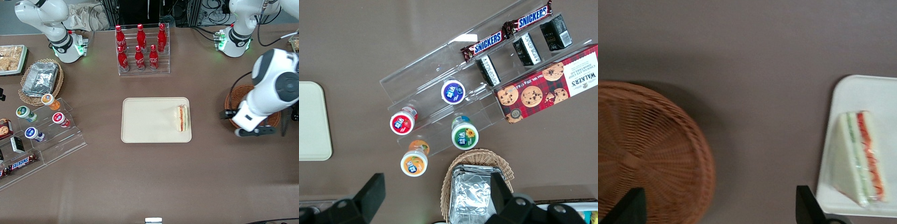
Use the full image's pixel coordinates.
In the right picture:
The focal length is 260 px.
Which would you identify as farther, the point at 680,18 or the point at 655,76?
the point at 655,76

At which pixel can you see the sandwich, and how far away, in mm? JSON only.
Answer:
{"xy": [861, 156], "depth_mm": 391}

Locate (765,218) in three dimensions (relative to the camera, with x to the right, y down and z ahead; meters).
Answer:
(0.035, 0.205, 0.505)

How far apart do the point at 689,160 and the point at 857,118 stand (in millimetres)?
292

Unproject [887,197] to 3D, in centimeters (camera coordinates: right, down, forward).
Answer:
(20.1, 12.3, 36.9)

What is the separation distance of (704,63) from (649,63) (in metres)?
0.089

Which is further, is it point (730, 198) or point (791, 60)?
point (730, 198)

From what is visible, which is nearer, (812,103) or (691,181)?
(812,103)

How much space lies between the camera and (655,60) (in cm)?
41.3

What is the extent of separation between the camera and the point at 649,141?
43.9 centimetres

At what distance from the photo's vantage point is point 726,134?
1.478ft

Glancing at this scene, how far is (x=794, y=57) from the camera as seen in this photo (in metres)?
0.407

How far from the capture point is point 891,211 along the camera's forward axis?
49.1 centimetres

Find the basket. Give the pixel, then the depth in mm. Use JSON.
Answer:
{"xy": [622, 157], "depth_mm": 453}

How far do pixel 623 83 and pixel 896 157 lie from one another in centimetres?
46.7

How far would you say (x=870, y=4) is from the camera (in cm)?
37.8

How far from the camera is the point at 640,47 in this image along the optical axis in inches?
16.02

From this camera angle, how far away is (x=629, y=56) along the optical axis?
0.412 m
